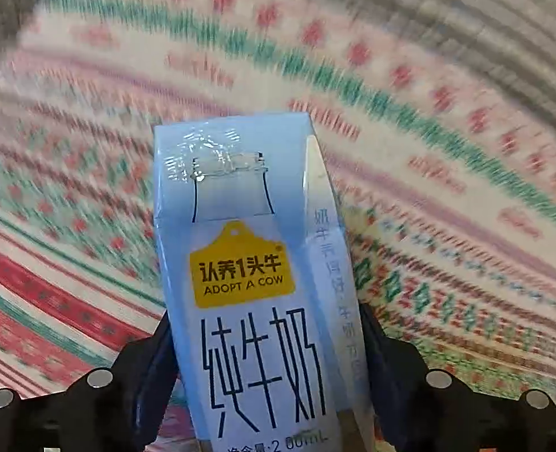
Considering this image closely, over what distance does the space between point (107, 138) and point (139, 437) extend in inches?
5.24

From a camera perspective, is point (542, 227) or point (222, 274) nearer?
point (222, 274)

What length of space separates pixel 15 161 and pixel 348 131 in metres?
0.171

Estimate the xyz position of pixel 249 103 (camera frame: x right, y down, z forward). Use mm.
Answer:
(-14, -60, 165)

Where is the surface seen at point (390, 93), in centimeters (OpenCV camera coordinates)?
(6.3, -7.3, 17.9)

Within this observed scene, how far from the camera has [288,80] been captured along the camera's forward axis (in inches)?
6.73

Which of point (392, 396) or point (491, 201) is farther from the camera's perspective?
point (491, 201)

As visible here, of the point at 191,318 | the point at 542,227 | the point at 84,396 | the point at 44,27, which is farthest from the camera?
the point at 542,227

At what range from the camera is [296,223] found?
0.099 metres

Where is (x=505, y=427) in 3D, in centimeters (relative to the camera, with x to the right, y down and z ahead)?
(5.3, 4.6, 5.9)

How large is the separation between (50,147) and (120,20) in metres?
0.084

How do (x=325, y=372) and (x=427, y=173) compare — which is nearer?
(x=325, y=372)

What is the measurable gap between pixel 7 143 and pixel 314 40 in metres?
0.176

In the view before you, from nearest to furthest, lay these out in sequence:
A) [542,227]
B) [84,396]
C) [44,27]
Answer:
1. [84,396]
2. [44,27]
3. [542,227]

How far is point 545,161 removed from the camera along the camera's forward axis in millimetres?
193

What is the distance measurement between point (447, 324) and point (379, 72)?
0.140 m

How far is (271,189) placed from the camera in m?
0.100

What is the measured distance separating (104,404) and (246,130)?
84 millimetres

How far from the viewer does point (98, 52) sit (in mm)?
158

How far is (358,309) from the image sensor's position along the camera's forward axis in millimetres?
97

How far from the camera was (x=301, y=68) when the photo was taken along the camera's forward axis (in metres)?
0.173

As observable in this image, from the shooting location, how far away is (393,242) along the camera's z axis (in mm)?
163

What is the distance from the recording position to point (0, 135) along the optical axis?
0.141 metres
